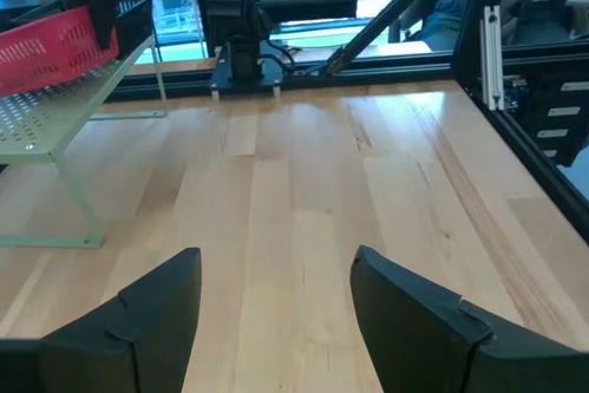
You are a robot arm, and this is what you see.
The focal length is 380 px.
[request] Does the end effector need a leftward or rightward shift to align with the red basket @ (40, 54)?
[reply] Left, judging by the image.
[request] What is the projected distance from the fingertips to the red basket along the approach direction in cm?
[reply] Approximately 30.0 cm.
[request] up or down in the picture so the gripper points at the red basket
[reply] That's a move up.
